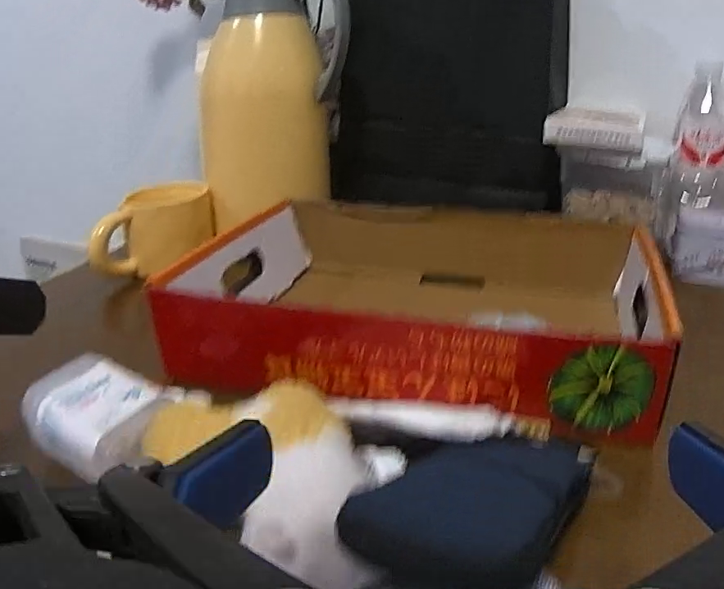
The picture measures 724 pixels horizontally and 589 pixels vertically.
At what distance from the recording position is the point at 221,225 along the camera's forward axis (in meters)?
0.624

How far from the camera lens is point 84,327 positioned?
1.617 ft

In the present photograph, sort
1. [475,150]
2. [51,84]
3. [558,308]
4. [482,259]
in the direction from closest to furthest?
[558,308] → [482,259] → [475,150] → [51,84]

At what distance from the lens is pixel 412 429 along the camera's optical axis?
0.881 ft

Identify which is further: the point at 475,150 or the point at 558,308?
the point at 475,150

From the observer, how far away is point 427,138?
654 millimetres

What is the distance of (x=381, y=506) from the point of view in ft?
0.650

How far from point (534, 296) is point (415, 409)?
0.276 meters

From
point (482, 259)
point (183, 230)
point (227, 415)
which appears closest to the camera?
point (227, 415)

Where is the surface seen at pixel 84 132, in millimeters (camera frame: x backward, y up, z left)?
(-1086, 308, 558)

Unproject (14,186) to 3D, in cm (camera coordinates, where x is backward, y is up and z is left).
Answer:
(-127.1, 24.4, 84.2)

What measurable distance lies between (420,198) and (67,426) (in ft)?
1.576

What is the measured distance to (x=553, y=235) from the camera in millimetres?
501

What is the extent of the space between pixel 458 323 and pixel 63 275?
1.571ft

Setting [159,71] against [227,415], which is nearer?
[227,415]

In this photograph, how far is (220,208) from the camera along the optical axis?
2.032ft

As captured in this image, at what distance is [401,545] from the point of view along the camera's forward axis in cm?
18.4

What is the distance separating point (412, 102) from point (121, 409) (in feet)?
1.572

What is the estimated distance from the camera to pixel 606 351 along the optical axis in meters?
0.296

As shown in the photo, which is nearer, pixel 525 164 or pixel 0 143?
pixel 525 164

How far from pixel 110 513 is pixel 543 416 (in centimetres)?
27.9

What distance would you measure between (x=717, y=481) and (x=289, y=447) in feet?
0.602

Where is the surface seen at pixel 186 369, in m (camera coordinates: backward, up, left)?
(-0.395, -0.050, 0.118)
